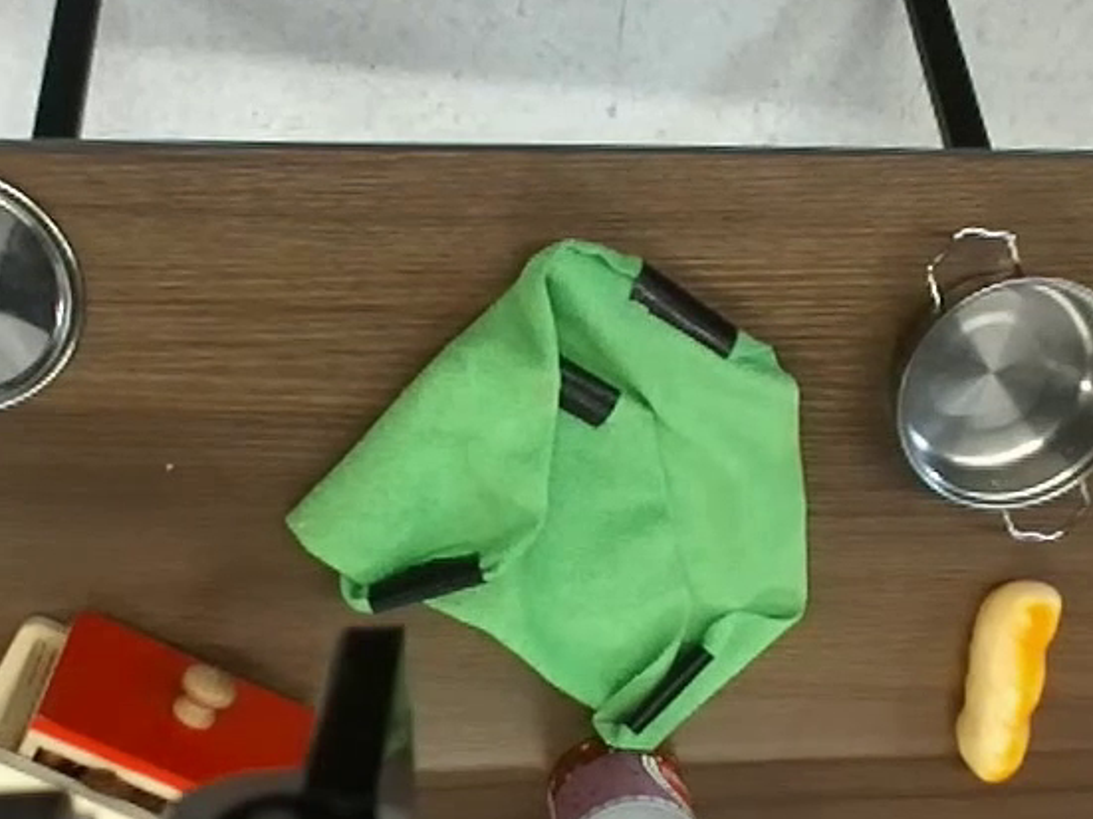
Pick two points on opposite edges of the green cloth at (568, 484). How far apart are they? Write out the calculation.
True size ≈ 19.5 cm
Edges: (433, 359), (755, 657)
Size in pixels = √((755 - 433)² + (657 - 359)²) = 439 px
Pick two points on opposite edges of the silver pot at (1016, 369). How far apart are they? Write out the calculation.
True size ≈ 10.1 cm
Edges: (955, 502), (1057, 280)
Size in pixels = √((1057 - 955)² + (502 - 280)²) = 244 px
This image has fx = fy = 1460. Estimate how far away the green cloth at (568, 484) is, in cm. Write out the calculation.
Distance from the camera = focal length × true size / size in pixels = 1460 × 19.5 / 439 = 64.9 cm
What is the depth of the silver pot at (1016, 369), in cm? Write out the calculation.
Distance from the camera = focal length × true size / size in pixels = 1460 × 10.1 / 244 = 60.4 cm
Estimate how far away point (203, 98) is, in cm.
128.4
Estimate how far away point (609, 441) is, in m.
0.604
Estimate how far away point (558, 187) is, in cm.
57.1
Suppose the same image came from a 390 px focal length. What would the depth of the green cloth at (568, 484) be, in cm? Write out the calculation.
Distance from the camera = focal length × true size / size in pixels = 390 × 19.5 / 439 = 17.3 cm
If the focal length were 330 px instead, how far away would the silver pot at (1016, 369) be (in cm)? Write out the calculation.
Distance from the camera = focal length × true size / size in pixels = 330 × 10.1 / 244 = 13.7 cm
